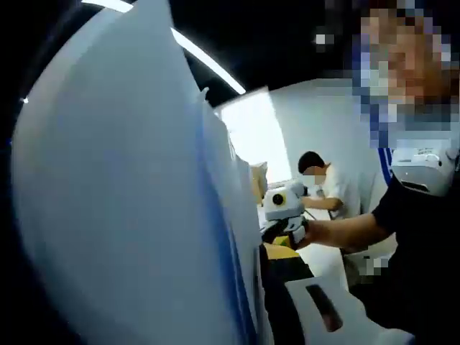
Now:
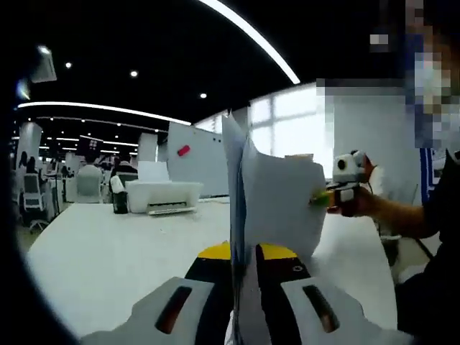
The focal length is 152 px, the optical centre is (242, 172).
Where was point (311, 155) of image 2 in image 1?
[265, 163]
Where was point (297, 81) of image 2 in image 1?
[243, 91]
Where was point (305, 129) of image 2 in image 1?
[255, 137]
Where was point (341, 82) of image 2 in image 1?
[288, 85]
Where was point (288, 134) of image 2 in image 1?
[240, 145]
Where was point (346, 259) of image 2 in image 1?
hidden
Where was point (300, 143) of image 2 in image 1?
[252, 152]
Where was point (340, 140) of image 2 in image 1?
[292, 142]
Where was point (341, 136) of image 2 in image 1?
[292, 139]
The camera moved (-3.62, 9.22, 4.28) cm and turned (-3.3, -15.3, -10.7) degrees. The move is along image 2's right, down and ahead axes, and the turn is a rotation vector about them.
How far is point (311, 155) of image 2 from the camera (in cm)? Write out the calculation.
Same point in image 1: (265, 163)
Lens distortion: too large to triangulate
Estimated depth ≈ 167.1 cm
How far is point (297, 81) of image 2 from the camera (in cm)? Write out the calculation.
Same point in image 1: (243, 91)
Lens distortion: too large to triangulate
Estimated depth ≈ 210.1 cm
